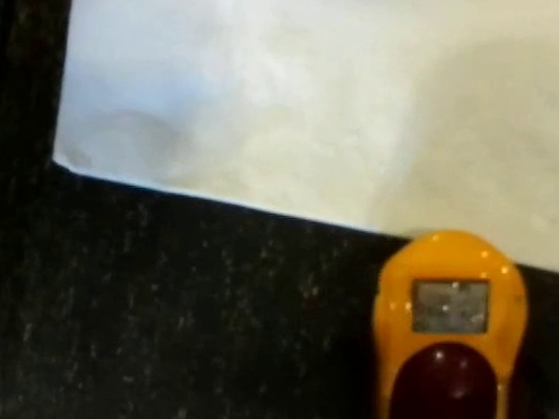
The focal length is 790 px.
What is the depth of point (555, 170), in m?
0.159
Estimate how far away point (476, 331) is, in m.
0.155
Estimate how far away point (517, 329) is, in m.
0.156
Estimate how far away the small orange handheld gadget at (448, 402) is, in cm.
16.4
